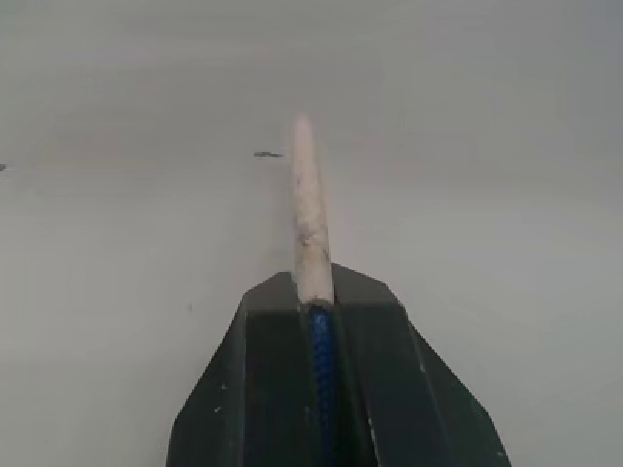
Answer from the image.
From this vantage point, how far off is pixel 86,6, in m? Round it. 0.17 m
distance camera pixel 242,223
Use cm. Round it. 12 cm
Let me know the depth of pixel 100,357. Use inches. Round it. 4 in
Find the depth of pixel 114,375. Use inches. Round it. 4 in
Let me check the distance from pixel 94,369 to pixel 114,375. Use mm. 4 mm
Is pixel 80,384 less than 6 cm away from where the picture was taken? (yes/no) no
